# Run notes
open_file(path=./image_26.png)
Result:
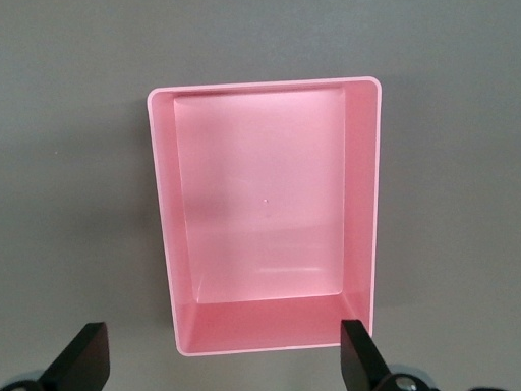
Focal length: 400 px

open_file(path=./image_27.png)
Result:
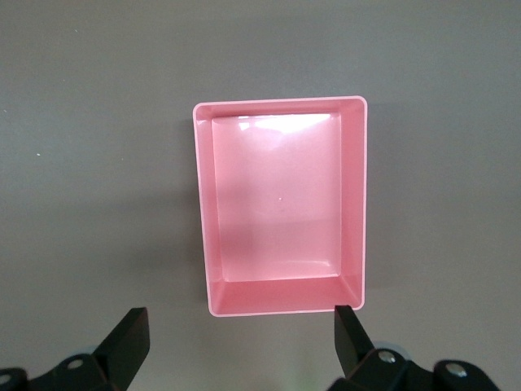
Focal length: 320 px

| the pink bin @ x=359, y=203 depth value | 474 mm. |
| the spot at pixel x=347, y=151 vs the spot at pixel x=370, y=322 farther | The spot at pixel x=370, y=322. |
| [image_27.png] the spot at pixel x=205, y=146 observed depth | 483 mm. |
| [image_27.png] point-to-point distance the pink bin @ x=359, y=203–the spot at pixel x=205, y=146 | 249 mm. |
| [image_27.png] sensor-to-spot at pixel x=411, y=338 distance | 609 mm. |
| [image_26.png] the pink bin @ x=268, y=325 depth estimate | 530 mm. |
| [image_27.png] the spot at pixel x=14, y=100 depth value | 520 mm. |
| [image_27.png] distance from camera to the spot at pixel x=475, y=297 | 594 mm. |
